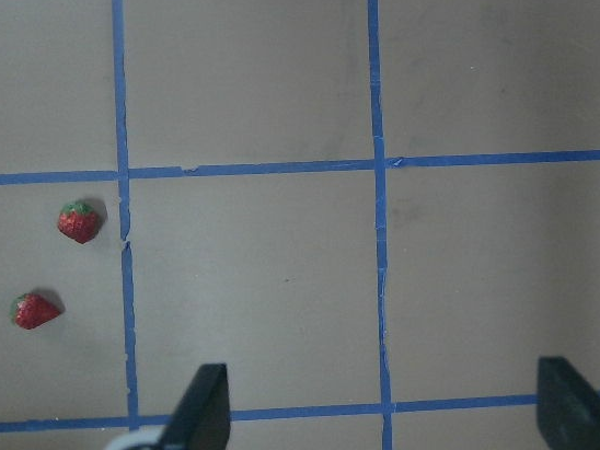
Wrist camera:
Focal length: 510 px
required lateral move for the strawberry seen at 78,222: Left
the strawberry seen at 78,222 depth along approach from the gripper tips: 29cm
